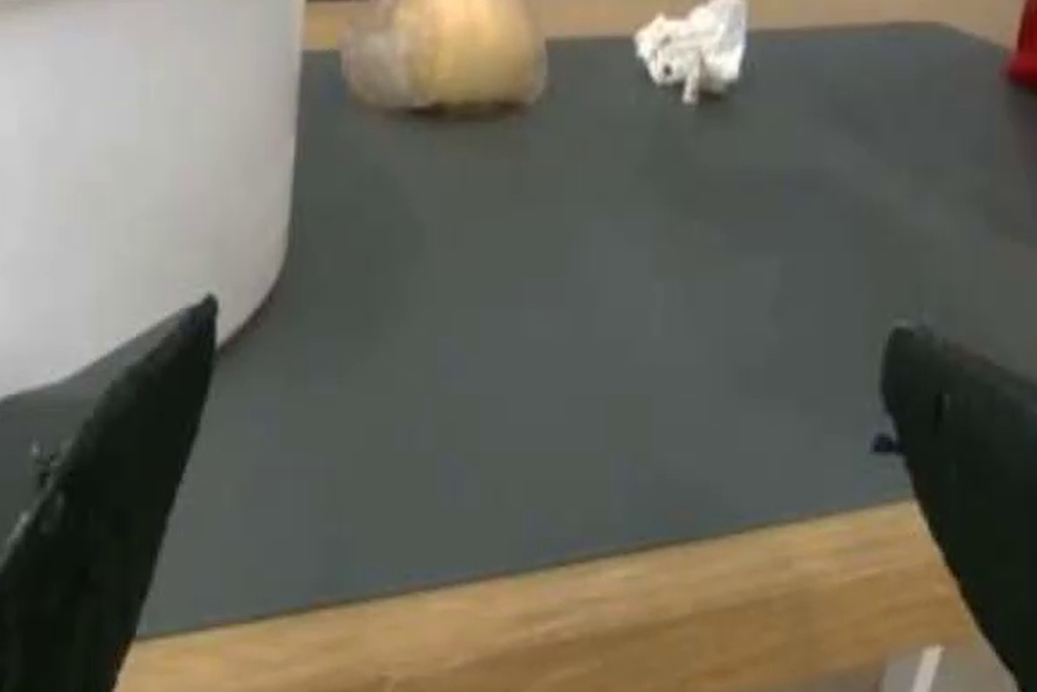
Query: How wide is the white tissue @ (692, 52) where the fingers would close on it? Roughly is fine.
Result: 5cm
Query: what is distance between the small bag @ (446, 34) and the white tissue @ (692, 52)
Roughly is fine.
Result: 14cm
